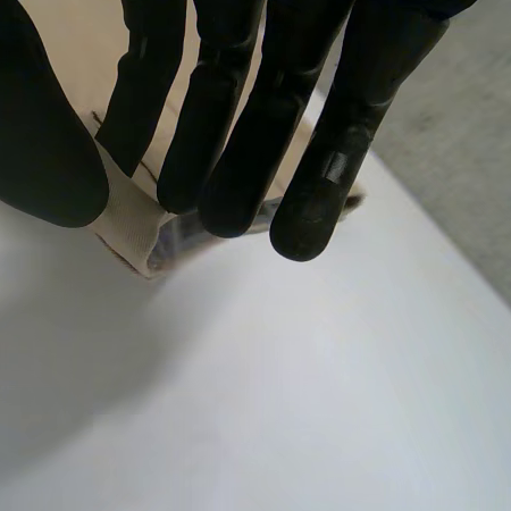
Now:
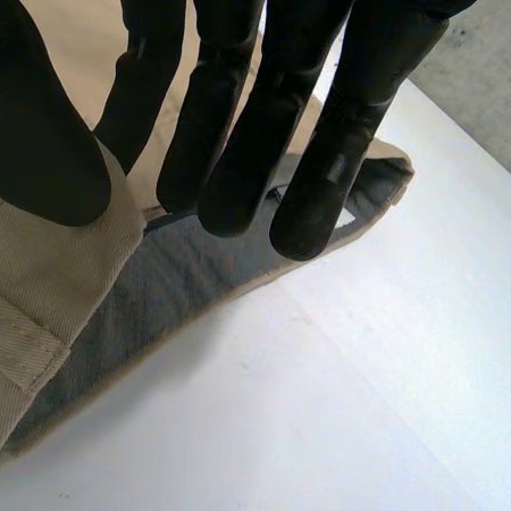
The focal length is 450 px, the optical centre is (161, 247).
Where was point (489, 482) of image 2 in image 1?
out of view
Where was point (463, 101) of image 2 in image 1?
[414, 189]
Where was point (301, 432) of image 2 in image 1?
out of view
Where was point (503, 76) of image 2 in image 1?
[450, 171]
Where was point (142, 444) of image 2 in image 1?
out of view
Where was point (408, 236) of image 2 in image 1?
[334, 339]
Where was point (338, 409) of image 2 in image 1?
out of view
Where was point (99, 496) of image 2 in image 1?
out of view
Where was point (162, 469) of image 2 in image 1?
out of view
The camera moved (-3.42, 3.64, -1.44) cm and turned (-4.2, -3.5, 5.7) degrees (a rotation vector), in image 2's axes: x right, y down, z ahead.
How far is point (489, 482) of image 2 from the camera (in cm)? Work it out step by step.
Match in image 1: out of view, so can't triangulate
Depth ≈ 22.1 cm
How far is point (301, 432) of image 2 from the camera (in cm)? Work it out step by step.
Match in image 1: out of view, so can't triangulate
Depth ≈ 18.2 cm
